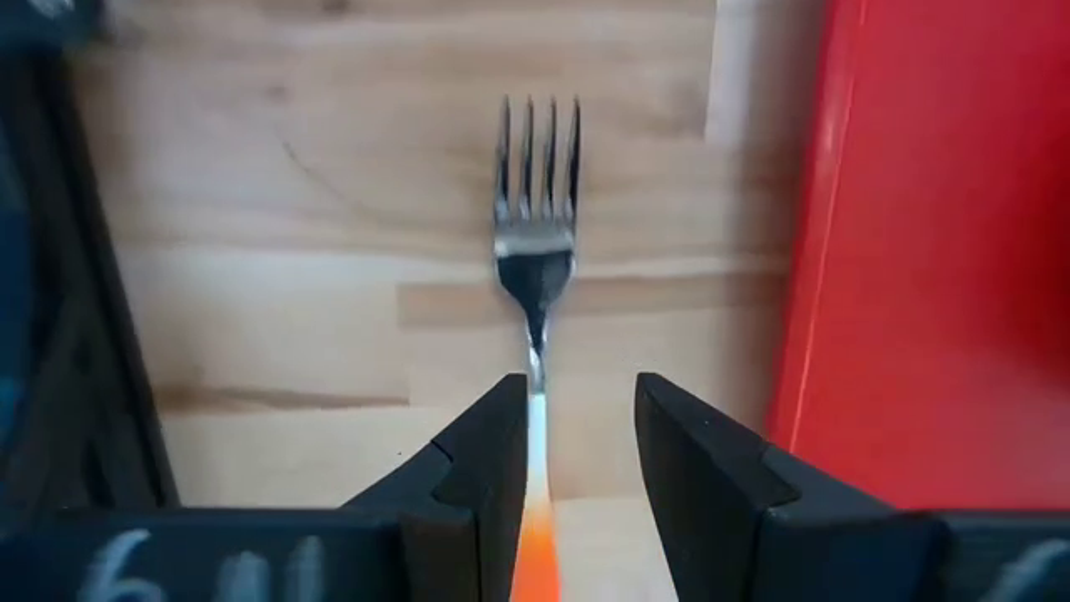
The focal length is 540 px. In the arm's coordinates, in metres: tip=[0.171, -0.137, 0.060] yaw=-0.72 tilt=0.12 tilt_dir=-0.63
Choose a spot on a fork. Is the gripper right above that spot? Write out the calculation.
Fork: pixel (532, 228)
Spot straight below the gripper: (543, 289)
Offset right in the image ≈ -0.003 m
Offset up in the image ≈ 0.020 m
Image right, in the arm's axes = (cos(yaw), sin(yaw)) = (cos(-0.72), sin(-0.72)) = (0.752, -0.659)
Image up, in the arm's axes = (-sin(yaw), cos(yaw)) = (0.659, 0.752)
Move = offset right * image right + offset up * image up = -0.003 * (0.752, -0.659) + 0.020 * (0.659, 0.752) = (0.011, 0.017) m
New position = tip + move = (0.171, -0.137) + (0.011, 0.017) = (0.182, -0.120) m
Distance to move = sqrt(0.011^2 + 0.017^2) = 0.02025 m
Lined up (within 0.02 m)? 0.02025 >= 0.02, so no
